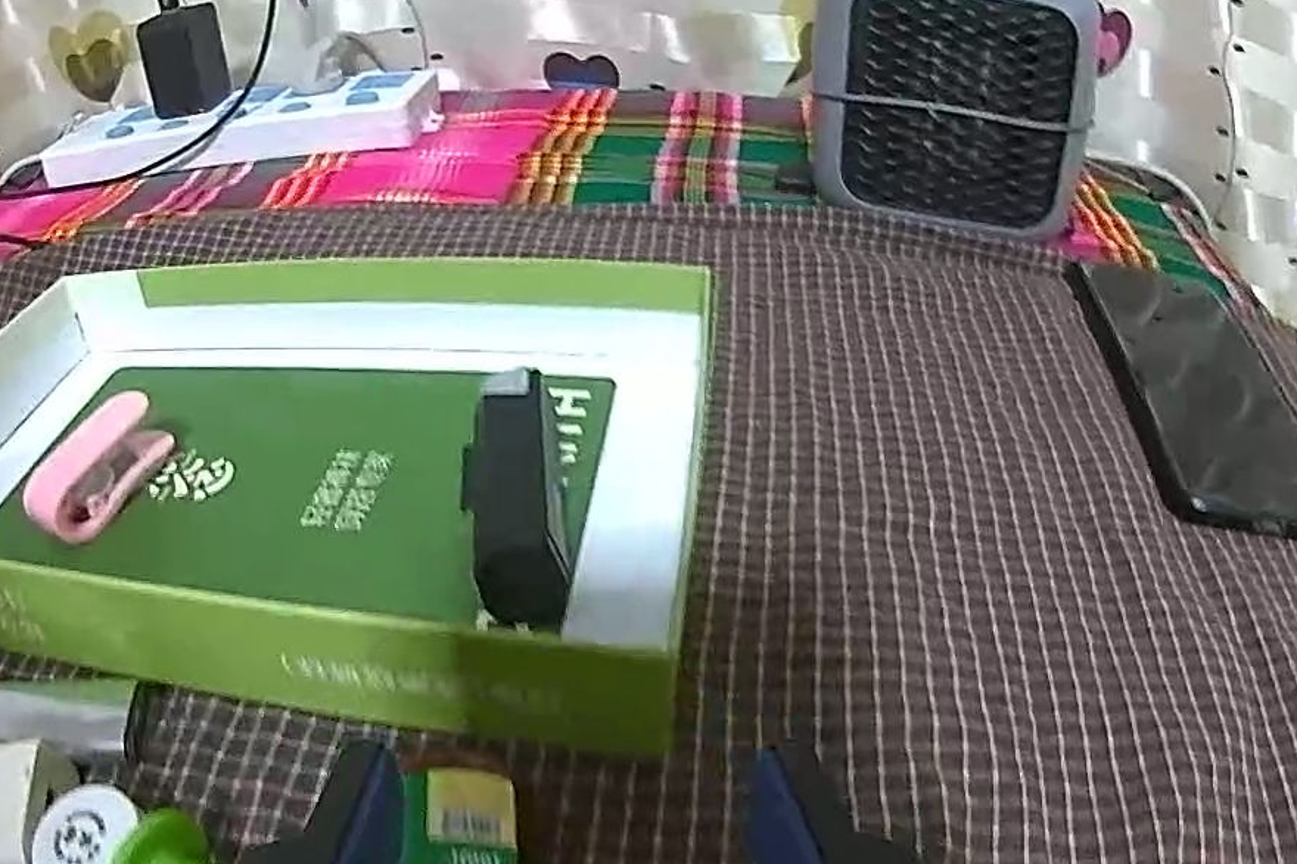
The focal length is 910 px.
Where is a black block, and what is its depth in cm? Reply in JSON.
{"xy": [521, 506], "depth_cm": 20.1}
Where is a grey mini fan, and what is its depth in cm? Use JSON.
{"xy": [952, 86], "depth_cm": 29.9}
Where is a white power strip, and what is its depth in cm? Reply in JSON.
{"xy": [252, 123], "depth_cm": 45.0}
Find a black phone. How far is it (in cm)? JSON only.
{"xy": [1218, 410], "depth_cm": 25.0}
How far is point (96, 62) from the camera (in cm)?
53.2
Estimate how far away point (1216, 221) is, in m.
0.427
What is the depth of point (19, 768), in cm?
16.3
